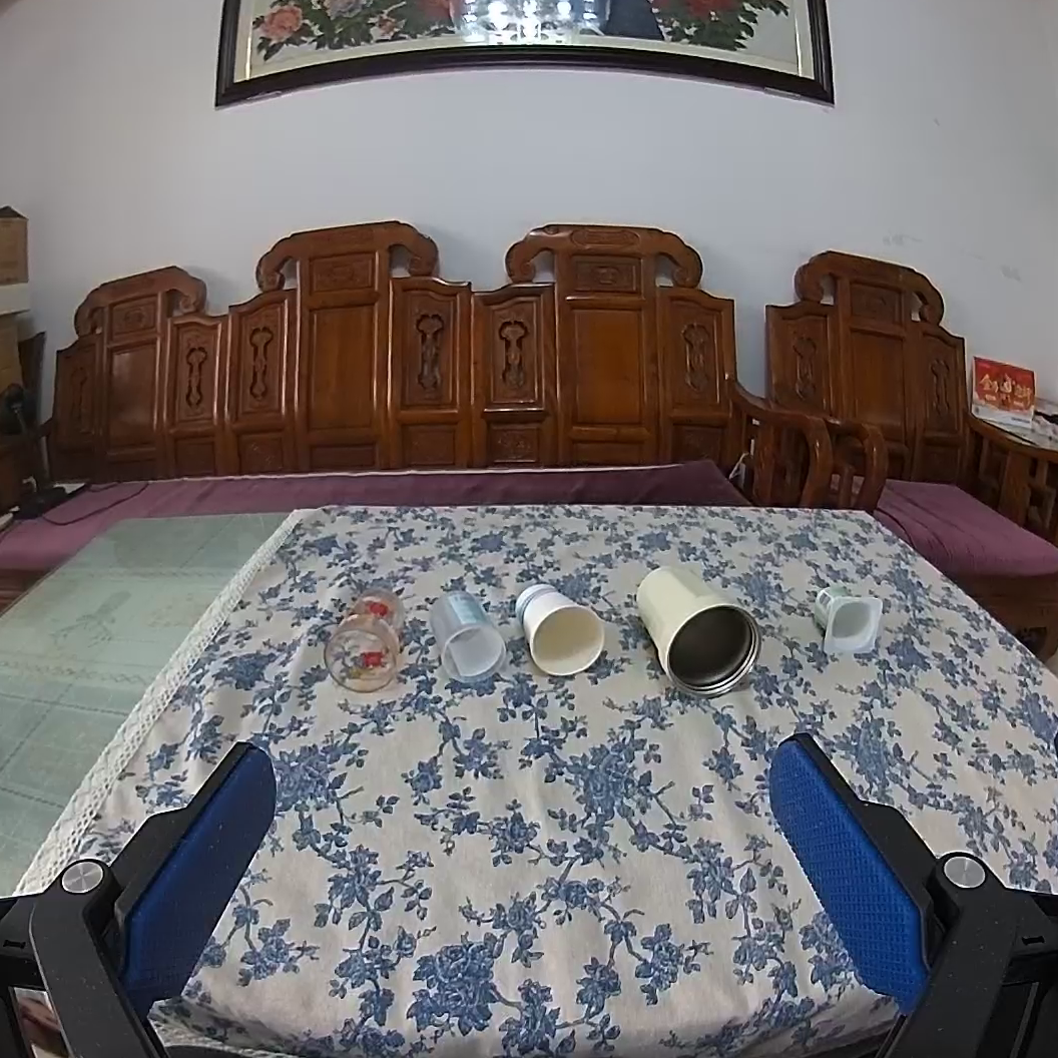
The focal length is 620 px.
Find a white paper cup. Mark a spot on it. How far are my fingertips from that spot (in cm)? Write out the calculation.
Where the fingertips would meet: pixel (523, 731), depth ≈ 13.1 cm
White paper cup: pixel (561, 629), depth ≈ 55.7 cm
Ahead = object depth - fingertip depth = 55.7 - 13.1 = 42.6 cm
Right of the fingertips ≈ 3.4 cm
Down from the fingertips ≈ 1.9 cm
Distance = √(ahead² + right² + down²) = √(42.6² + 3.4² + 1.9²) = 42.8 cm
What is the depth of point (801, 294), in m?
1.487
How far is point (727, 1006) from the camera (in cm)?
26.6
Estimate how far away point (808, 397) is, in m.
1.546
